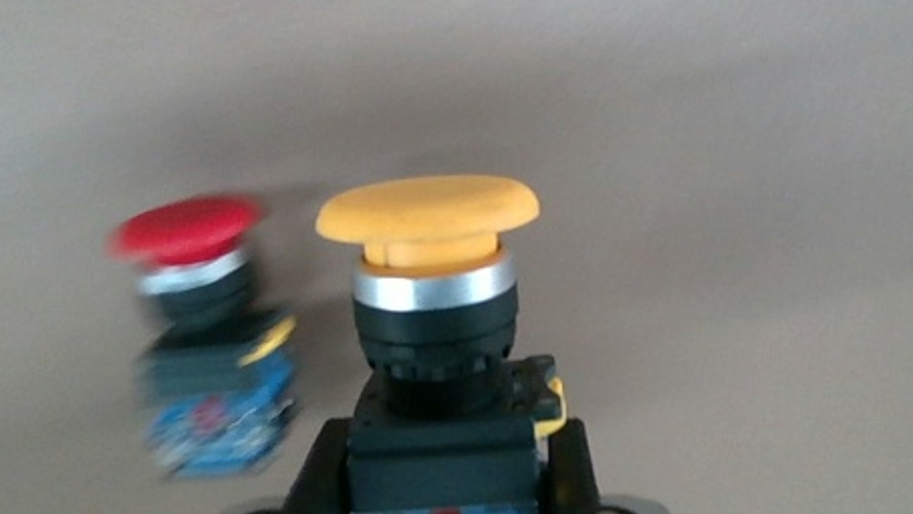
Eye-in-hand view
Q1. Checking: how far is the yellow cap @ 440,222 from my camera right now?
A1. About 13.7 cm

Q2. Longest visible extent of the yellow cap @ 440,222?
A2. About 3.7 cm

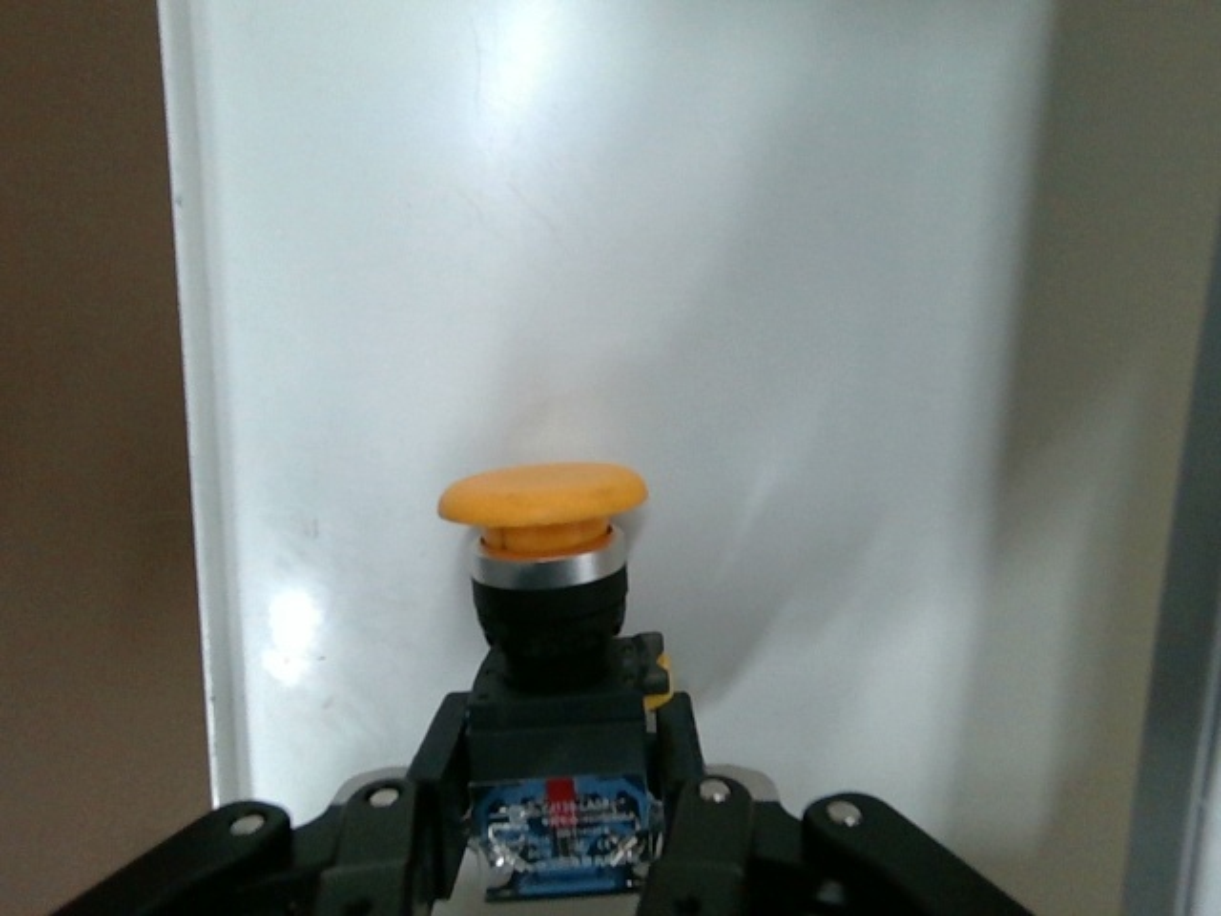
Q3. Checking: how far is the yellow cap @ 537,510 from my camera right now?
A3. About 13.7 cm

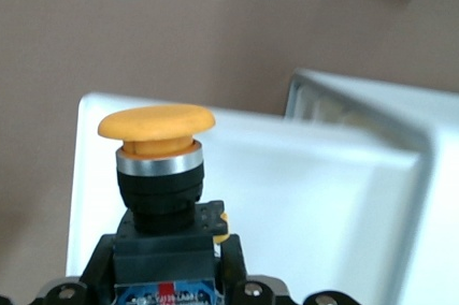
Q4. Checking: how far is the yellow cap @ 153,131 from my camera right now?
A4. About 13.5 cm

